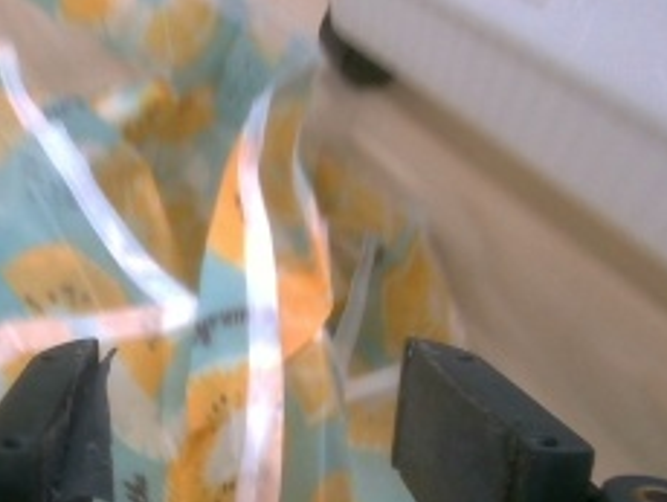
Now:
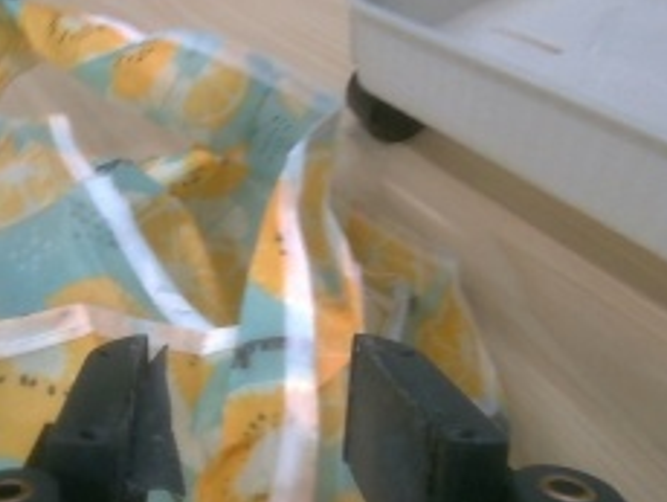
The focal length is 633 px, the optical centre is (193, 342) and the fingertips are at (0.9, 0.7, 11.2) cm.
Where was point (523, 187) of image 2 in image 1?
[498, 145]
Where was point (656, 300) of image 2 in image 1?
[622, 273]
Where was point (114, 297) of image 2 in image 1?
[76, 263]
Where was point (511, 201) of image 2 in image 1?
[485, 160]
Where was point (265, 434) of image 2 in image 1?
[229, 417]
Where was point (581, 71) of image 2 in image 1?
[567, 24]
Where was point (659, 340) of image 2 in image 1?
[619, 316]
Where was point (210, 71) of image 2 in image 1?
[174, 1]
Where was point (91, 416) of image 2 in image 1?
[17, 424]
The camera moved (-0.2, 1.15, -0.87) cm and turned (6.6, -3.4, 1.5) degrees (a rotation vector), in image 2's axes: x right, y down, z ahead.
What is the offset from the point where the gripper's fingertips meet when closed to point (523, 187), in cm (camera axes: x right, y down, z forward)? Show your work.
In image 1: (498, 145)
Lens distortion: small
Corrected for the turn = (498, 145) rotated by (-6.6, 3.4, -1.5) degrees = (531, 210)
Shift in y = 210 - 187 = 23 px
Pixels from centre = 210 - 342 = -132 px
Depth = (focal length * move down - pixels from centre * move ahead) / shift = (633 * 1.15 - (-132) * (-0.87)) / 23 = (727.95 - 114.84) / 23 = 613.11 / 23 = 26.7 cm
Right of the camera = (x - centre x) * depth / focal length = (523 - 193) * 26.7 / 633 = 13.9 cm
Down from the camera = (y - centre y) * depth / focal length = (187 - 342) * 26.7 / 633 = -6.5 cm
Offset = (right, down, depth) - fingertips = (13.9, -6.5, 26.7) - (0.9, 0.7, 11.2) = (13.0, -7.2, 15.5) cm
Between the fingers? no
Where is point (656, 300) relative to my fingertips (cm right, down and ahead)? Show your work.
In image 1: (622, 273)
Lens distortion: small
Corrected for the turn = (622, 273) rotated by (-6.6, 3.4, -1.5) degrees = (675, 333)
Shift in y = 333 - 300 = 33 px
Pixels from centre = 333 - 342 = -9 px
Depth = (focal length * move down - pixels from centre * move ahead) / shift = (633 * 1.15 - (-9) * (-0.87)) / 33 = (727.95 - 7.83) / 33 = 720.12 / 33 = 21.8 cm
Right of the camera ~ 16.1 cm
Down from the camera ~ -1.5 cm
Offset = (right, down, depth) - fingertips = (16.1, -1.5, 21.8) - (0.9, 0.7, 11.2) = (15.2, -2.2, 10.6) cm
Between the fingers? no
